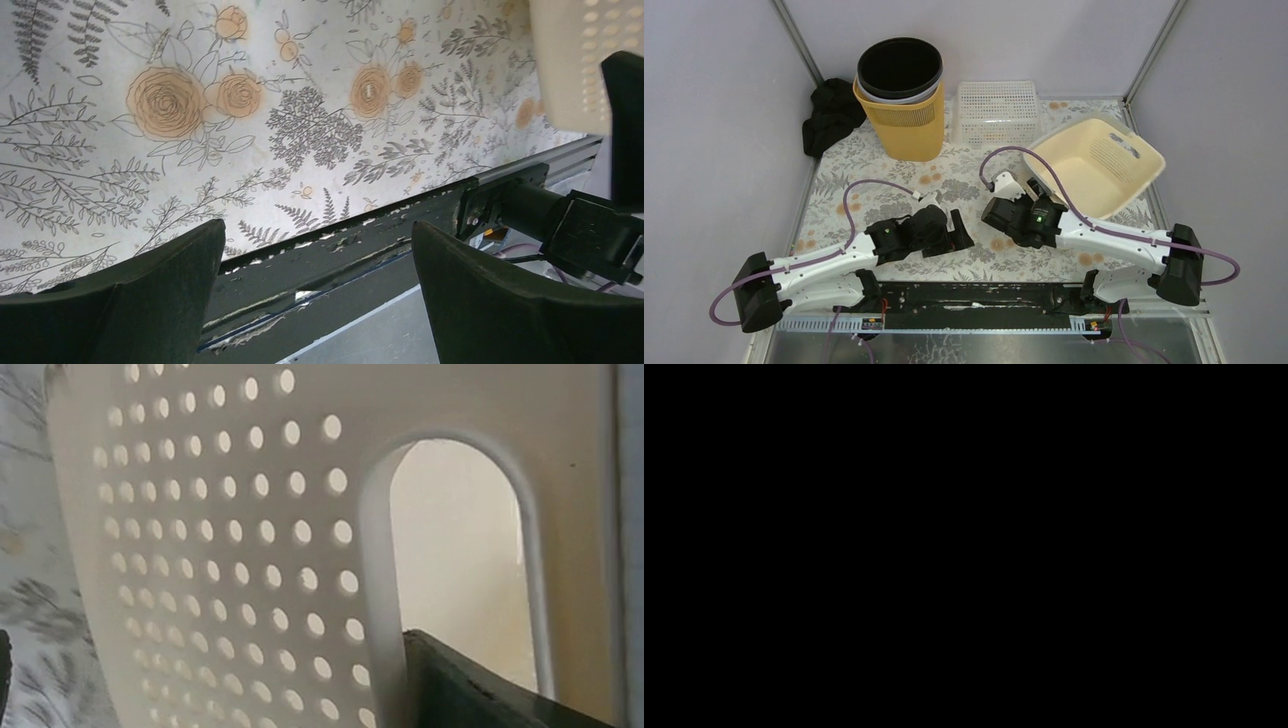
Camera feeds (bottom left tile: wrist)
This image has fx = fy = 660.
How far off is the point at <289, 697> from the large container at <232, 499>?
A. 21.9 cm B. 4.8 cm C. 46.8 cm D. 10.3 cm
B.
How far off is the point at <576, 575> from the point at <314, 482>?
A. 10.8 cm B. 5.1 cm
B.
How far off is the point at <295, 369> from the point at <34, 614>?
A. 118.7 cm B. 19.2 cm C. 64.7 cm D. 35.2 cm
B.
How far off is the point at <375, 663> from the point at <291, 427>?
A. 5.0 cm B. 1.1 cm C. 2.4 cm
A.
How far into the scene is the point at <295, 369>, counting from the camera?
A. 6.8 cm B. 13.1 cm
B.
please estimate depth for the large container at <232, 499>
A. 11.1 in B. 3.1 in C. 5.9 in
C.
